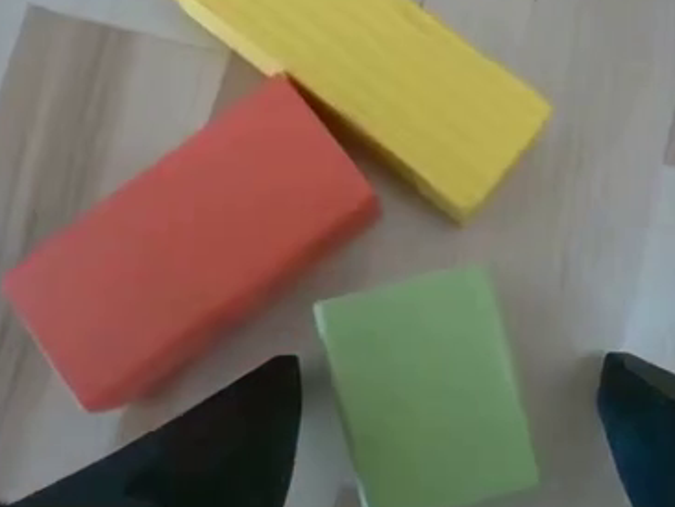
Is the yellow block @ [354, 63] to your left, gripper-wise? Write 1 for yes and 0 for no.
1
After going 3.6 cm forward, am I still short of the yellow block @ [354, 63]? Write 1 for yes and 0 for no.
0
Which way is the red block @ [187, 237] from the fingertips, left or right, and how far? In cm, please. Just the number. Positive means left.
4.5
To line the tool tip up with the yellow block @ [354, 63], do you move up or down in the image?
up
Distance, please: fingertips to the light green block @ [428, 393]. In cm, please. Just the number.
1.6
